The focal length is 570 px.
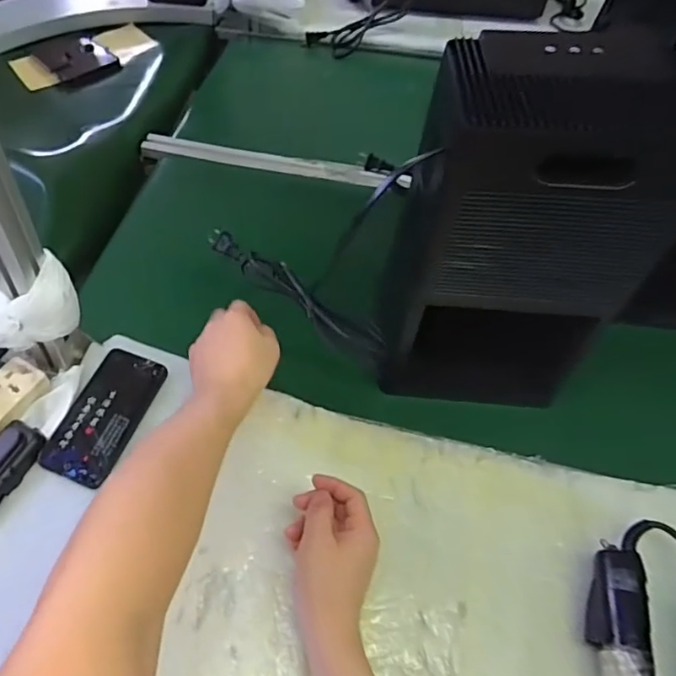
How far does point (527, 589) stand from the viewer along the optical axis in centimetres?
56.3

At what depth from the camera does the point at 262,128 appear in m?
1.21

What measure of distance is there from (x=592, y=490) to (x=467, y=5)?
114.9 centimetres

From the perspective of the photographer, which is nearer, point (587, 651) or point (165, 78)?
point (587, 651)

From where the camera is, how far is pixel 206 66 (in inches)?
46.92

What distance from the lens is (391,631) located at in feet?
1.71

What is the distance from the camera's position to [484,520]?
59.1 cm

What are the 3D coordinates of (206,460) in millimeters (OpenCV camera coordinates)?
(-96, 87, 400)

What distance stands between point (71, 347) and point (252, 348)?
25.2 cm

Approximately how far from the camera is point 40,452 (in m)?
0.55

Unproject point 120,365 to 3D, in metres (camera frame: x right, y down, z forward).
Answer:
(-0.251, 0.031, 0.626)

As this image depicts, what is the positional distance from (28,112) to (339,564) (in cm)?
101.0

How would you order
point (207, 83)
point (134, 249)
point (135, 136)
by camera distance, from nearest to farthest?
point (134, 249) < point (135, 136) < point (207, 83)

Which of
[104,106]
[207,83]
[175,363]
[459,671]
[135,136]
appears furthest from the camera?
[207,83]

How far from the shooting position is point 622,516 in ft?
2.00

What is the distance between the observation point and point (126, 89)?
3.522 ft

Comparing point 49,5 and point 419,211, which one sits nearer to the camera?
point 419,211

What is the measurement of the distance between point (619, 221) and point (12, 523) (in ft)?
1.96

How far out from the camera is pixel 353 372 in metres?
0.70

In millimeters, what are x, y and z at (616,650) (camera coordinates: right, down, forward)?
(216, 248, 507)

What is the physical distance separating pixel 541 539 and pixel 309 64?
1010 millimetres

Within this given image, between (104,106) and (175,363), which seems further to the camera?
(104,106)

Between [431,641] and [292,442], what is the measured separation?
21.8 centimetres
